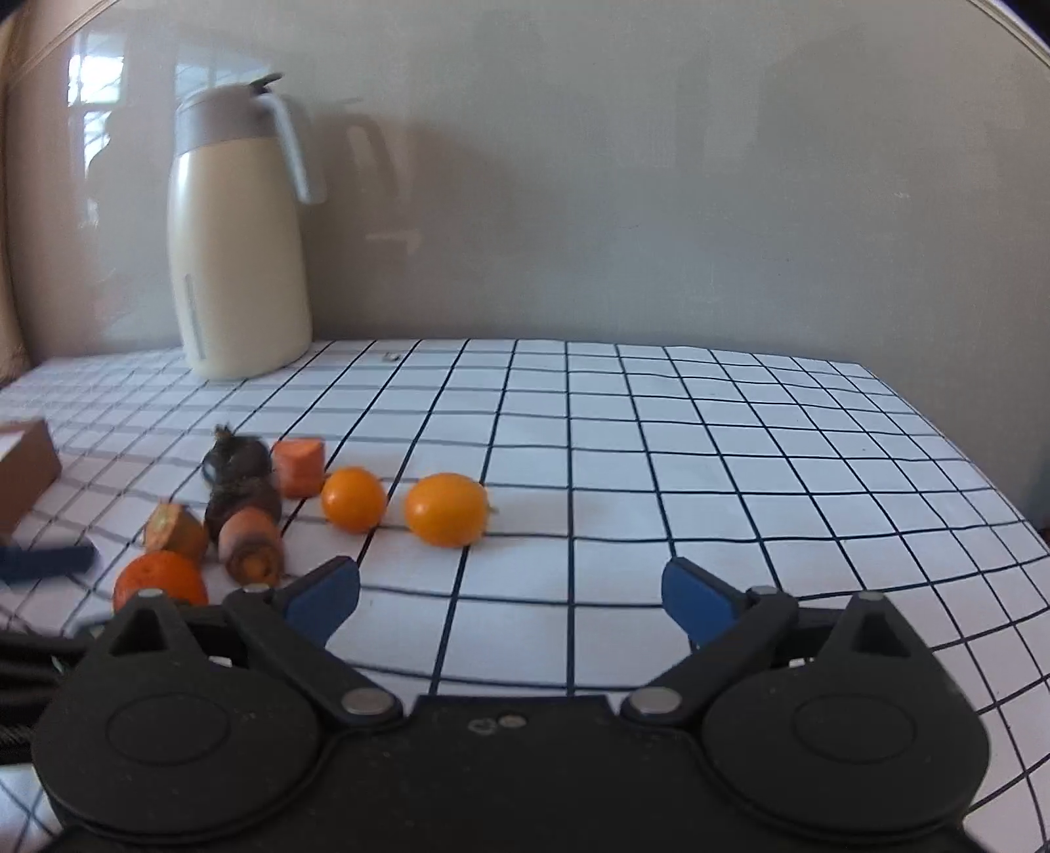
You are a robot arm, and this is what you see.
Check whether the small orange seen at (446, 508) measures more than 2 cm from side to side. Yes.
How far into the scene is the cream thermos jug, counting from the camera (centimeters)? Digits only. 31.5
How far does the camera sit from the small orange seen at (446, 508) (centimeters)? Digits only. 21.1
